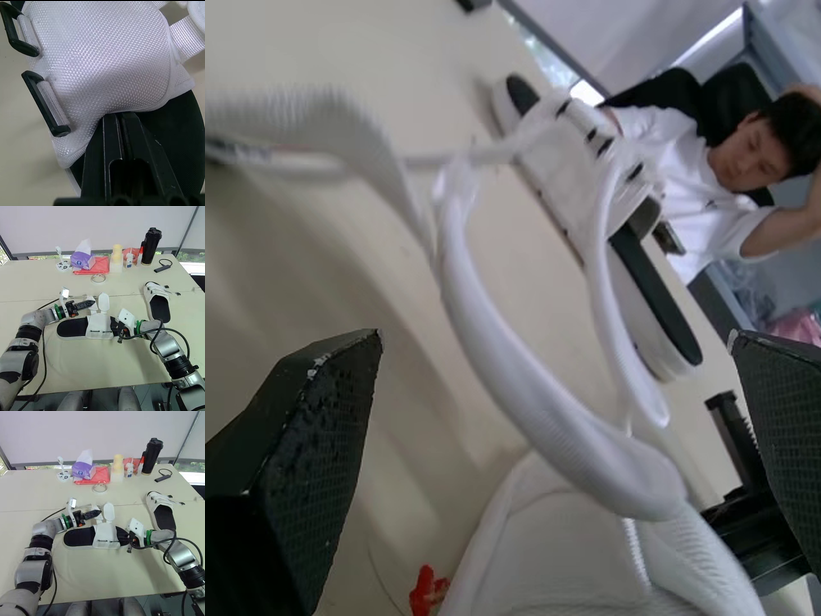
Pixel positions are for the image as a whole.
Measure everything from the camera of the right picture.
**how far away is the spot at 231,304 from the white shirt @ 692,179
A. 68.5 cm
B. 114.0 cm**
B.

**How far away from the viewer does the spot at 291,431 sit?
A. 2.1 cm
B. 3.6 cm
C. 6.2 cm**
C.

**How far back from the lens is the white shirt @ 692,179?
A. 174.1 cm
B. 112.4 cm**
B.

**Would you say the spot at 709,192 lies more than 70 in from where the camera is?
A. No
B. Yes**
A.

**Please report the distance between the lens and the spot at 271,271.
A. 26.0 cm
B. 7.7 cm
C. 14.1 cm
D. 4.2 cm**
C.

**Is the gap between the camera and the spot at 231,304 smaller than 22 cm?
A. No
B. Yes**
B.

